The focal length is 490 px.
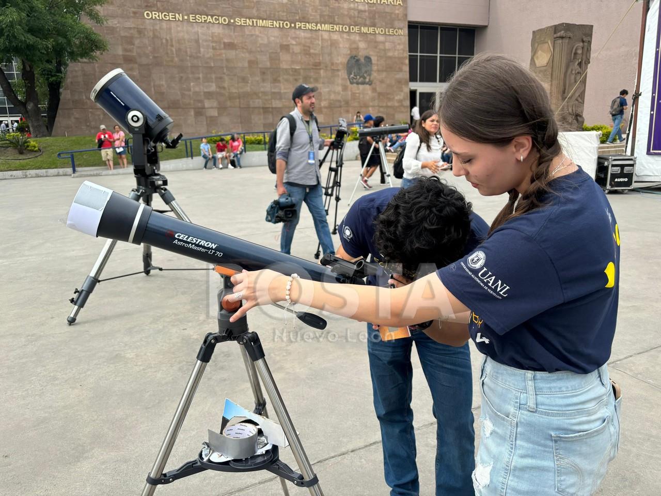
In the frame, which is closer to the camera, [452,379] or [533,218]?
[533,218]

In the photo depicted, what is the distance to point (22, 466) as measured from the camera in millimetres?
2328

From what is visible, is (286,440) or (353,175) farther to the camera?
(353,175)

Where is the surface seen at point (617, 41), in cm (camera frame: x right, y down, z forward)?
(1302, -935, 2205)

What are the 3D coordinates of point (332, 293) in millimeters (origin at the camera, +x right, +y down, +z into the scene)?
(5, 106, 1130)

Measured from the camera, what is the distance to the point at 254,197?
9969 mm

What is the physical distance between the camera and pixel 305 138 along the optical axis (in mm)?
4977

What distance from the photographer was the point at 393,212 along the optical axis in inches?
56.7

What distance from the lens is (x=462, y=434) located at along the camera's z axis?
5.69 ft

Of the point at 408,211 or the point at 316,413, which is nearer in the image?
the point at 408,211

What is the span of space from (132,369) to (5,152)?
18.0m

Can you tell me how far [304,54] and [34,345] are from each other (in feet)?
77.9

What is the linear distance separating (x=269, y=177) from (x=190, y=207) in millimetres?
4649

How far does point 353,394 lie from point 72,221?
6.58ft

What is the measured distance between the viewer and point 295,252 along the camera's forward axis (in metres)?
5.74

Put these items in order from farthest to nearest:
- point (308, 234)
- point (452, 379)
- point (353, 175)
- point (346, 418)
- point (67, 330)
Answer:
point (353, 175), point (308, 234), point (67, 330), point (346, 418), point (452, 379)

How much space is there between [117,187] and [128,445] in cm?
1052

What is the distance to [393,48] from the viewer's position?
26688 mm

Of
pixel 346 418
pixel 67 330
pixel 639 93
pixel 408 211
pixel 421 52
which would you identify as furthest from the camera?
pixel 421 52

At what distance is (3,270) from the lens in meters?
5.39

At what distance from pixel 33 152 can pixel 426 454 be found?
19352 millimetres

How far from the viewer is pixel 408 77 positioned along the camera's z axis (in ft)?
90.9

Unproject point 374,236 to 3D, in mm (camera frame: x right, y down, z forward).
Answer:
(140, -37, 1544)
